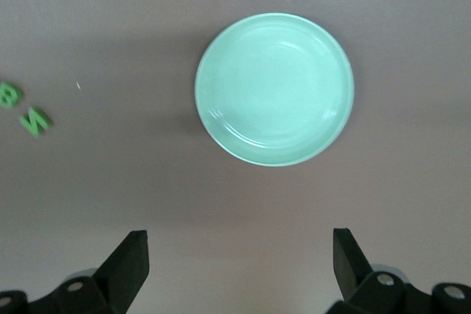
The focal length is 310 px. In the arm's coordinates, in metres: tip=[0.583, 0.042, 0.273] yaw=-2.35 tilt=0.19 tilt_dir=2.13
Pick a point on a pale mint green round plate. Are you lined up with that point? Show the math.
Pale mint green round plate: pixel (274, 88)
Going straight down, the gripper lands at: (260, 104)
Error right in the image ≈ 0.019 m
Error up in the image ≈ 0.022 m
Image right, in the arm's axes = (cos(yaw), sin(yaw)) = (cos(-2.35), sin(-2.35)) = (-0.703, -0.711)
Image up, in the arm's axes = (-sin(yaw), cos(yaw)) = (0.711, -0.703)
Move = error right * image right + error up * image up = 0.019 * (-0.703, -0.711) + 0.022 * (0.711, -0.703) = (0.002, -0.029) m
Target = tip + move = (0.583, 0.042) + (0.002, -0.029) = (0.585, 0.013) m
Distance to move = sqrt(0.002^2 + (-0.029)^2) = 0.029 m
Lined up (within 0.02 m)? 0.029 >= 0.02, so no
